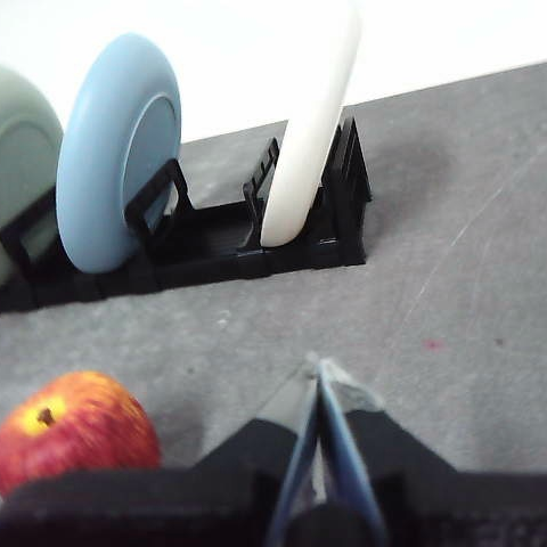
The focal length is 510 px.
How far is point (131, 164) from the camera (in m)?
0.39
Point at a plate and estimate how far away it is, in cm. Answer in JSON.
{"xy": [124, 125], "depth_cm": 36.2}
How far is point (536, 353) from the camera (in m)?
0.28
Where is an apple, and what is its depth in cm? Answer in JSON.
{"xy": [81, 422], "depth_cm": 23.4}
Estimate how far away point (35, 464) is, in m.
0.22
